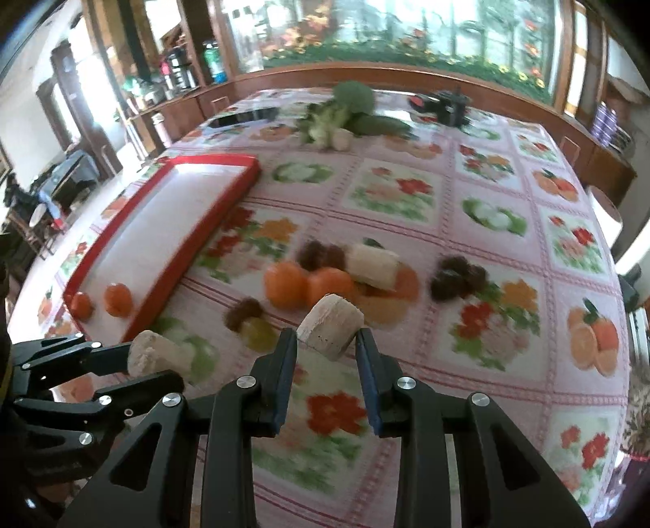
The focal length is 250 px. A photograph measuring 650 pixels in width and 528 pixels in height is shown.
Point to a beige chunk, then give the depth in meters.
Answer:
(330, 327), 0.114 meters

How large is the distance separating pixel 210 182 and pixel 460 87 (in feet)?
3.77

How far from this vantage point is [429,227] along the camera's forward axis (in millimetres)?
226

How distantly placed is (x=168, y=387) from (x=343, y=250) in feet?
0.57

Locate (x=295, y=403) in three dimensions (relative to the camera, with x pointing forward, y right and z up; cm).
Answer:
(15.3, -1.8, -9.1)

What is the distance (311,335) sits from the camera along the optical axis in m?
0.11

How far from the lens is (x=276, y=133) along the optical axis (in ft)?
1.27

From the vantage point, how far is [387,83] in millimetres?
901

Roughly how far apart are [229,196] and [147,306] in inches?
5.74

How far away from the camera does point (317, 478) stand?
4.73 inches

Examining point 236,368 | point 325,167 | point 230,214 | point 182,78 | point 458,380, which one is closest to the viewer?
point 458,380

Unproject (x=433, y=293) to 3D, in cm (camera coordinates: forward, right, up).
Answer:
(18.1, 8.6, -1.7)

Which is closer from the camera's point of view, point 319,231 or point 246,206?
point 319,231

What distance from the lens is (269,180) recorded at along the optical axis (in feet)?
0.98

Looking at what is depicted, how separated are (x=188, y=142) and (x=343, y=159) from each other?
36.9 cm

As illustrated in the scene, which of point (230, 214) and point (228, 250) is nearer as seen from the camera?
point (228, 250)

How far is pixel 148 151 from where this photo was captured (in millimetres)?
1615

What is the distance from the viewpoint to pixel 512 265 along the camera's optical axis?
188 millimetres
